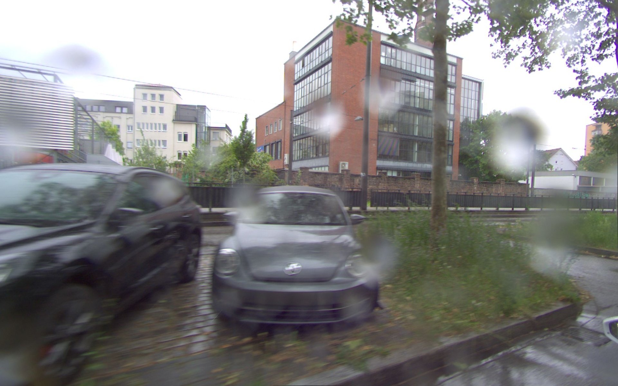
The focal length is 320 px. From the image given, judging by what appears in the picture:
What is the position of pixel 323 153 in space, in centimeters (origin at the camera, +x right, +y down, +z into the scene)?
(126, -432, 3402)

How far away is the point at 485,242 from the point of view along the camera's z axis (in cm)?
546

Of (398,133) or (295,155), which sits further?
(295,155)

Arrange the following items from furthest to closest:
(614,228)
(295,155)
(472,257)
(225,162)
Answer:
(295,155) > (225,162) > (614,228) > (472,257)

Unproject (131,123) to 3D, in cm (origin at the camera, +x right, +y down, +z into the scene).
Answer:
(-4132, -1596, 7288)

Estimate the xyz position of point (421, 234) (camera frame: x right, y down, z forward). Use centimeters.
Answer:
(240, 82, 691)

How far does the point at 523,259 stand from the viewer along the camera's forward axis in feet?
17.0

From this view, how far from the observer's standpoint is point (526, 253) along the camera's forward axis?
5724 millimetres

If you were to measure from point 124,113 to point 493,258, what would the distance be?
83.7m

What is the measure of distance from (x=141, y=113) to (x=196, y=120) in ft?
39.1

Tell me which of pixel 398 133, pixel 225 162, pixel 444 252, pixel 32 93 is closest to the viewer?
pixel 444 252

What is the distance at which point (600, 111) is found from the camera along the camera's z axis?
12208 mm

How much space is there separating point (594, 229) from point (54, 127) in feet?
88.9

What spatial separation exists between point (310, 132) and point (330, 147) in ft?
17.8

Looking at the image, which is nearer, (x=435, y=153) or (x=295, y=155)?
(x=435, y=153)

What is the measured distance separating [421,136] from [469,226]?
34.3 metres

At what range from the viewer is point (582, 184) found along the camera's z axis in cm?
4646

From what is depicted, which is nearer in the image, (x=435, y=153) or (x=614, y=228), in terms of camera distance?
(x=435, y=153)

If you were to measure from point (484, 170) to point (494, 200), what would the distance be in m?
33.4

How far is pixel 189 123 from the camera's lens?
74.5 meters

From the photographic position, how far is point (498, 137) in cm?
4151

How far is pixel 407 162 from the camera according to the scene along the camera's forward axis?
122 feet

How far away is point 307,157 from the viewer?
3752 cm
